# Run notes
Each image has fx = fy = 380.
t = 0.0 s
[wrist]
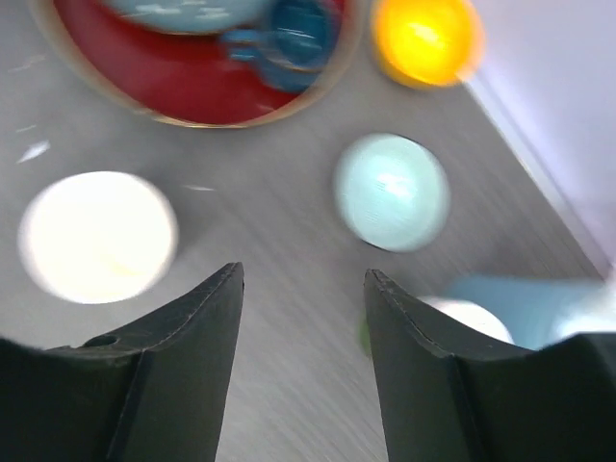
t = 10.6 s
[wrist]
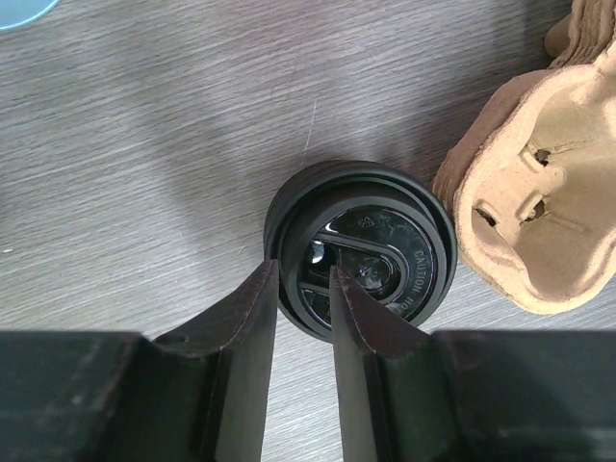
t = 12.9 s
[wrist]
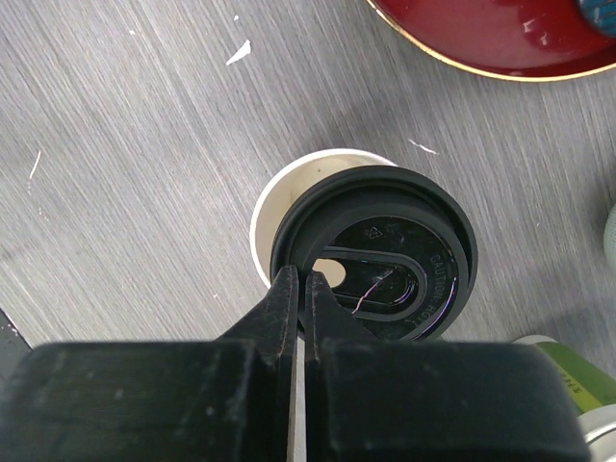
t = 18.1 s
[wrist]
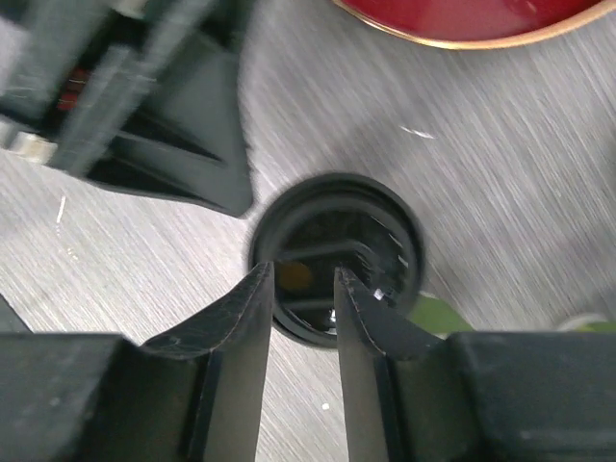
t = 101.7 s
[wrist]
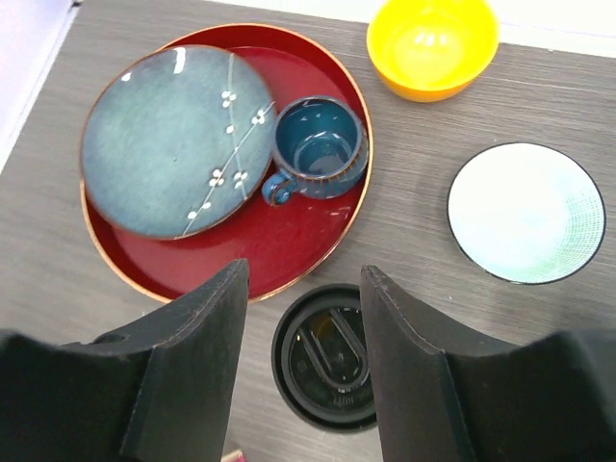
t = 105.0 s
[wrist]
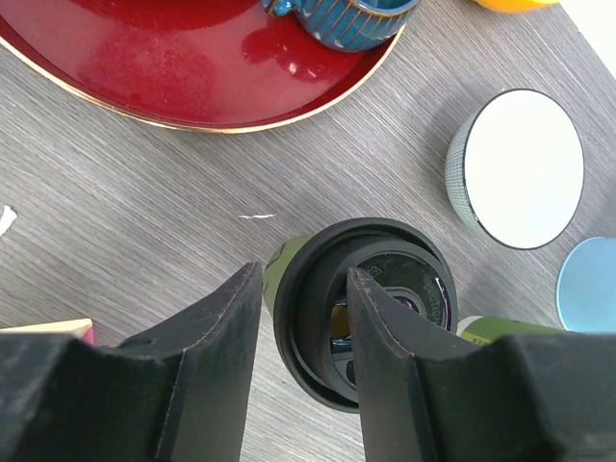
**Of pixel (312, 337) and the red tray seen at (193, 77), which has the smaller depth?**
Pixel (312, 337).

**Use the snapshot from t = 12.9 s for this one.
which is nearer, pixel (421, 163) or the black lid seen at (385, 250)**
The black lid seen at (385, 250).

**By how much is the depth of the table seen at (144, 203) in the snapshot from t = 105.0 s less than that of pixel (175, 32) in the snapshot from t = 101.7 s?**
217 mm.

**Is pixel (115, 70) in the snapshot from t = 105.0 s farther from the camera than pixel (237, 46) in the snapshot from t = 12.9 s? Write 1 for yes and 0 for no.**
0

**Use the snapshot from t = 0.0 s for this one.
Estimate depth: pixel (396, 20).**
Around 403 mm.

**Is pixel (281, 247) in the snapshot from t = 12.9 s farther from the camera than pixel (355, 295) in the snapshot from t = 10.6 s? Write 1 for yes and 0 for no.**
1

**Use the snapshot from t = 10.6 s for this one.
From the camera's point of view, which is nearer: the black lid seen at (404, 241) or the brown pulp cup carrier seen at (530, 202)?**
The black lid.

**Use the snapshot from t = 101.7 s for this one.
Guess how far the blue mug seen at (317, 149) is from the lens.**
Around 372 mm.

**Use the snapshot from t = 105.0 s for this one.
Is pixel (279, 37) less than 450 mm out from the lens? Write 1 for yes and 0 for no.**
1

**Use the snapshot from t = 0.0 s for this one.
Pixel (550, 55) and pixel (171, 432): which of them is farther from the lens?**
Pixel (550, 55).

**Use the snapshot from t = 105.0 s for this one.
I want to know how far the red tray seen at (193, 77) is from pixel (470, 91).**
Around 223 mm.

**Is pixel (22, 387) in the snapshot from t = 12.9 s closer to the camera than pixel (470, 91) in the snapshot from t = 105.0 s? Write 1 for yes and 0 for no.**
1

